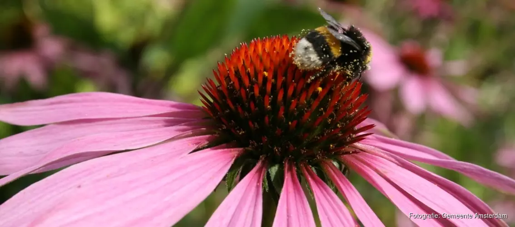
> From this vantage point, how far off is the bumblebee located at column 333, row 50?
0.159 meters
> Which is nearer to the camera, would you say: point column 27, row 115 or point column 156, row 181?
Point column 156, row 181
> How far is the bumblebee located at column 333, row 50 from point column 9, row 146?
0.075 meters
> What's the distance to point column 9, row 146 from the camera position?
0.153 meters
